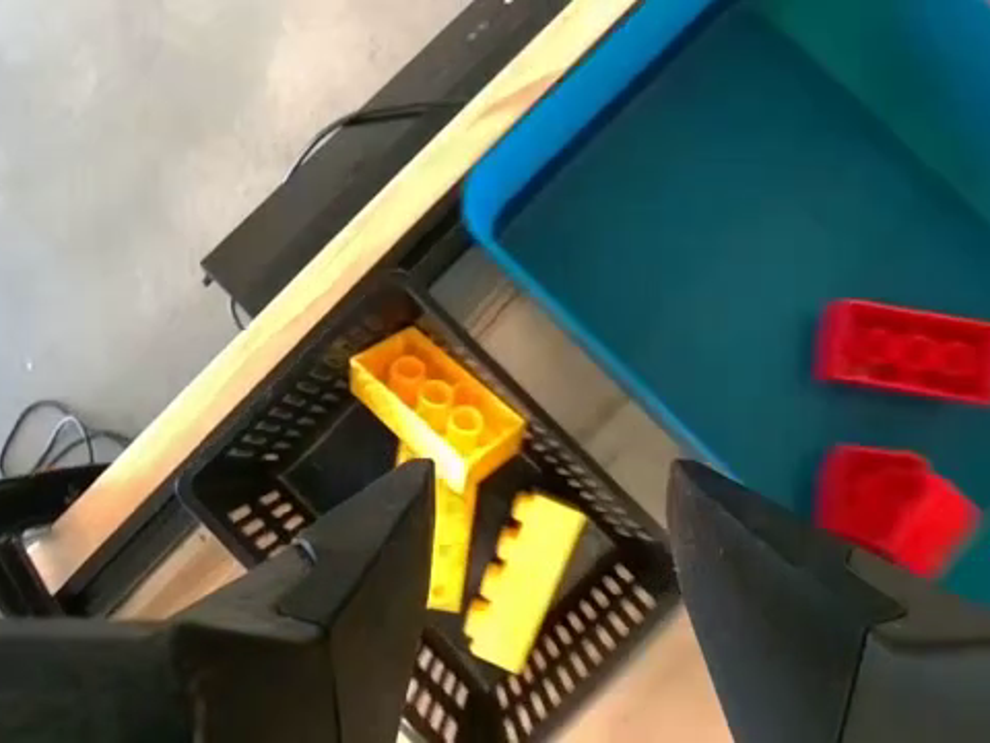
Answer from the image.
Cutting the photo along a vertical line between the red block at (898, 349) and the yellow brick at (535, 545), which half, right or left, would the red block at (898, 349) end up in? Right
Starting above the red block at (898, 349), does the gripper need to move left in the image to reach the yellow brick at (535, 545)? Yes
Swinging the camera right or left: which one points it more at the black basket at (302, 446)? Left
